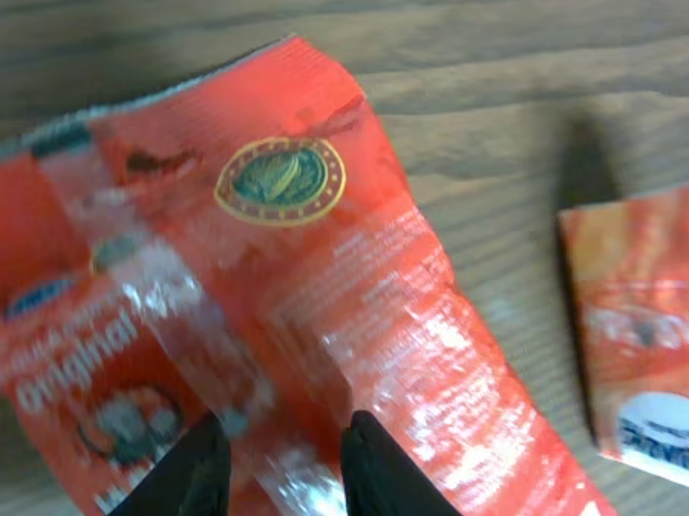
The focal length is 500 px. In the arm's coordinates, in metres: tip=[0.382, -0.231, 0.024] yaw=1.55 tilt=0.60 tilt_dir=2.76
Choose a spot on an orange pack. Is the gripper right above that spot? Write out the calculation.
Orange pack: at (668, 259)
Going straight down, the gripper lands at: (276, 436)
Offset right in the image ≈ 0.096 m
Offset up in the image ≈ 0.037 m
Image right, in the arm's axes = (cos(yaw), sin(yaw)) = (cos(1.55), sin(1.55)) = (0.021, 1.000)
Image up, in the arm's axes = (-sin(yaw), cos(yaw)) = (-1.000, 0.021)
Move = offset right * image right + offset up * image up = 0.096 * (0.021, 1.000) + 0.037 * (-1.000, 0.021) = (-0.035, 0.097) m
Goal = tip + move = (0.382, -0.231) + (-0.035, 0.097) = (0.347, -0.134) m
Length of the move = sqrt((-0.035)^2 + 0.097^2) = 0.103 m
Lined up (within 0.02 m)? 0.103 >= 0.02, so no
